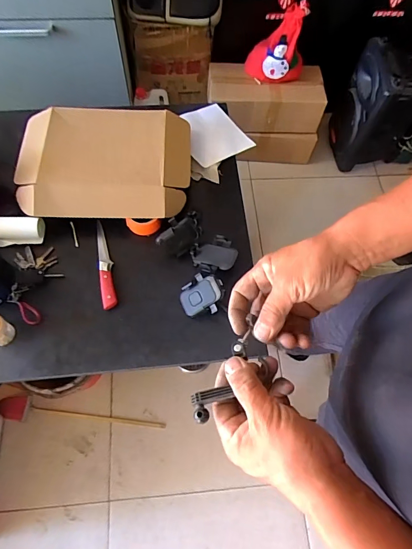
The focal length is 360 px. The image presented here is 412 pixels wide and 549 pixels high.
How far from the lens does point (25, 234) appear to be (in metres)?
0.88

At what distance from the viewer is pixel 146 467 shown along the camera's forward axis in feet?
3.75

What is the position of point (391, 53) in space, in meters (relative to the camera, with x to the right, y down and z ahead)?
(0.666, -0.794, 1.300)

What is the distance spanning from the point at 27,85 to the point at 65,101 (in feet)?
0.45

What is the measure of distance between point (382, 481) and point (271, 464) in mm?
107

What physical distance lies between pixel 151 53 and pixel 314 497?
1.48 metres

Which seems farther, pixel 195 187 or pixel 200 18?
pixel 200 18

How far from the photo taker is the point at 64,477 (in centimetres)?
112.8

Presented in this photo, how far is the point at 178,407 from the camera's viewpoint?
1214 millimetres

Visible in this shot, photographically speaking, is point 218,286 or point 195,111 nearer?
point 218,286

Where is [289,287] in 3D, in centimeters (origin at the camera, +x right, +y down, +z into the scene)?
(8.4, 1.3, 36.2)

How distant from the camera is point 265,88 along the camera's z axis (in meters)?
1.38

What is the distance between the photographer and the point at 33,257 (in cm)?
87.9

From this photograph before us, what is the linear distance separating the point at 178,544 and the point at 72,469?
39.1cm

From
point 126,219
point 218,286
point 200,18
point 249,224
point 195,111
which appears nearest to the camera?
point 218,286

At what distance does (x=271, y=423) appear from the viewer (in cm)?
31.7

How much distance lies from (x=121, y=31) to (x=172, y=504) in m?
1.54

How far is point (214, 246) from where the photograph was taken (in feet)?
2.94

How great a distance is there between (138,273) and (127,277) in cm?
2.7

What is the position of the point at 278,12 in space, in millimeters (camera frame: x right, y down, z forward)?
(264, -953, 1317)

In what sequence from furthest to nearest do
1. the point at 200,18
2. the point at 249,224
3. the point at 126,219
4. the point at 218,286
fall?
the point at 249,224, the point at 200,18, the point at 126,219, the point at 218,286

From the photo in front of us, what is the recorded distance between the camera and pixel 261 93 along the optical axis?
1371 millimetres

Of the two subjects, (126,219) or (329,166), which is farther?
(329,166)
